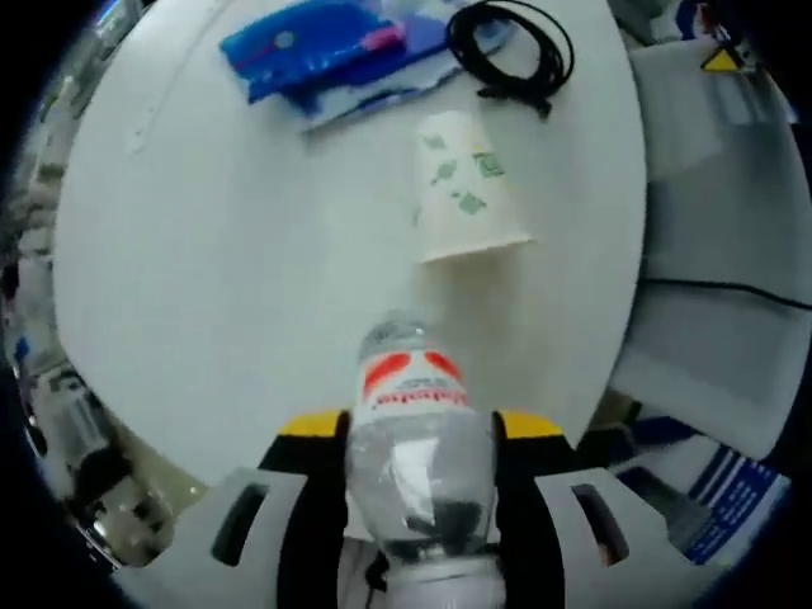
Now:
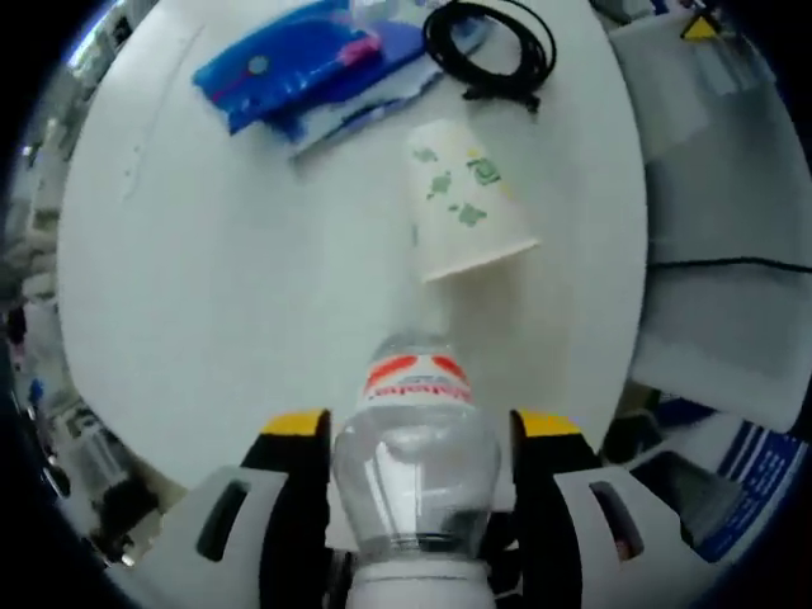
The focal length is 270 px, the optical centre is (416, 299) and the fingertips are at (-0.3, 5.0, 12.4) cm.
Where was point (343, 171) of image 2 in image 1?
[354, 150]
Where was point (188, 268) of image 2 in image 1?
[193, 231]
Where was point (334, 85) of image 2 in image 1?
[355, 68]
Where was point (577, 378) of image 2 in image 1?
[560, 379]
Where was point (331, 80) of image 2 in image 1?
[353, 63]
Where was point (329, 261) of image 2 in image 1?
[332, 236]
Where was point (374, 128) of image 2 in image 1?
[389, 113]
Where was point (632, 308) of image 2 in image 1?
[619, 317]
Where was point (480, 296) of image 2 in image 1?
[473, 285]
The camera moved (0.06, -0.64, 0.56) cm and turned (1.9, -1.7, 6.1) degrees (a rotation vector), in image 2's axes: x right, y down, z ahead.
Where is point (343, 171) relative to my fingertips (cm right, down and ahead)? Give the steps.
Same point in image 1: (354, 150)
Lens distortion: too large to triangulate
Depth ≈ 17.3 cm
Right of the camera ≈ -5.3 cm
Down from the camera ≈ -9.1 cm
From the fingertips = (right, down, depth) - fingertips = (-5.3, -9.1, 17.3) - (-0.3, 5.0, 12.4) = (-5.0, -14.1, 4.9) cm
Between the fingers? no
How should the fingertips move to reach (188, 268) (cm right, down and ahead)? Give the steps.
Same point in image 1: (193, 231)
Lens distortion: too large to triangulate
Depth ≈ 18.0 cm
Right of the camera ≈ -21.0 cm
Down from the camera ≈ -2.9 cm
From the fingertips = (right, down, depth) - fingertips = (-21.0, -2.9, 18.0) - (-0.3, 5.0, 12.4) = (-20.7, -7.9, 5.6) cm
Between the fingers? no
